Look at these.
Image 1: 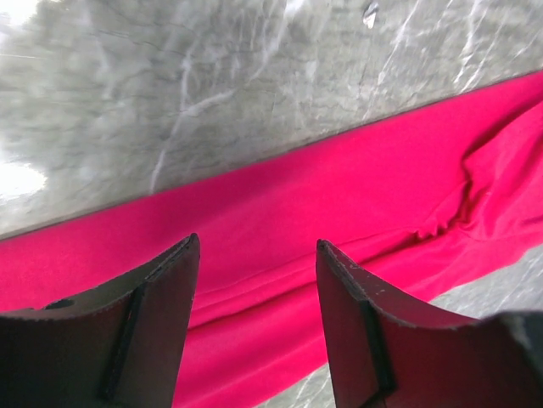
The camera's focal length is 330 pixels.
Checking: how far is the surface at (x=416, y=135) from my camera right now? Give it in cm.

about 24.2 cm

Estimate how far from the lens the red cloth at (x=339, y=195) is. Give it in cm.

about 23.1 cm

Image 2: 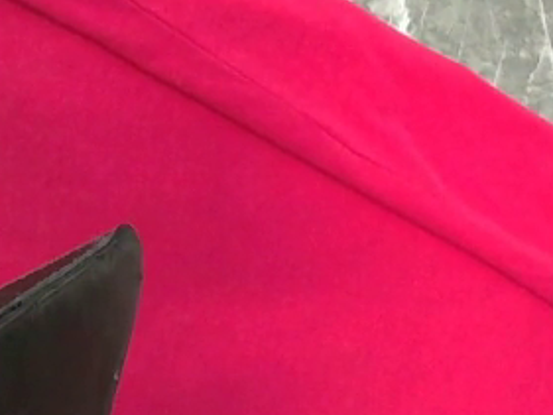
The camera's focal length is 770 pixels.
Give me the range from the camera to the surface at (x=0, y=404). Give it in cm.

about 10.3 cm

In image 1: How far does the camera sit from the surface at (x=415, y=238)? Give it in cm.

about 28.9 cm

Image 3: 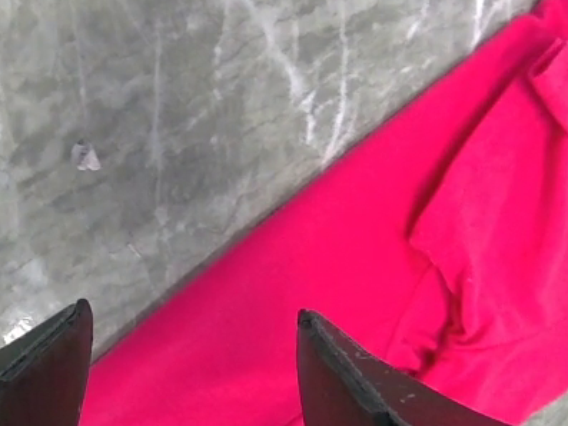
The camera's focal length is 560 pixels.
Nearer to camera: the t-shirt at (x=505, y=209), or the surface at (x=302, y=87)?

the surface at (x=302, y=87)

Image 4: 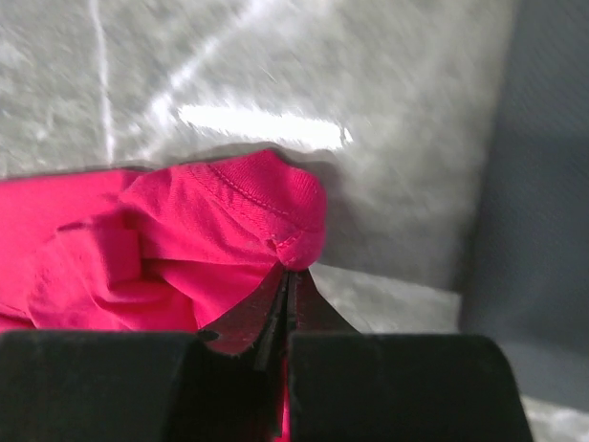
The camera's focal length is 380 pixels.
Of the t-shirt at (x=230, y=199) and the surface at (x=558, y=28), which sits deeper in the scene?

the t-shirt at (x=230, y=199)

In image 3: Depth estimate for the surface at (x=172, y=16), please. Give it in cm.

about 21.3 cm

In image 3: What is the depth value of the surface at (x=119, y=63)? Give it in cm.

about 20.6 cm

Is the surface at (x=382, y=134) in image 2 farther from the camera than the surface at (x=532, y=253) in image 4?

yep

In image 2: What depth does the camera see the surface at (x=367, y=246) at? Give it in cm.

about 35.9 cm

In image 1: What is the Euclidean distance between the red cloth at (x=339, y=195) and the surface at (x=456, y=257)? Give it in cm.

about 15.7 cm

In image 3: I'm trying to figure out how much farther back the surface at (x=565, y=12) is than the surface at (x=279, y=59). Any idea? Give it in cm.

about 5.7 cm

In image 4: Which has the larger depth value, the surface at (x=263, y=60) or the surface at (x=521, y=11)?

the surface at (x=263, y=60)

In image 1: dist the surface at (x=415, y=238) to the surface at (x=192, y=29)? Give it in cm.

about 23.9 cm

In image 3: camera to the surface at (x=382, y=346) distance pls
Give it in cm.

about 27.8 cm

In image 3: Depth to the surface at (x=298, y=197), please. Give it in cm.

about 24.9 cm

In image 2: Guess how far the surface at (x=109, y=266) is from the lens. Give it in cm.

about 13.8 cm

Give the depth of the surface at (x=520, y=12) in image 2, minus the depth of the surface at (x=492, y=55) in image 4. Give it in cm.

34.3 cm

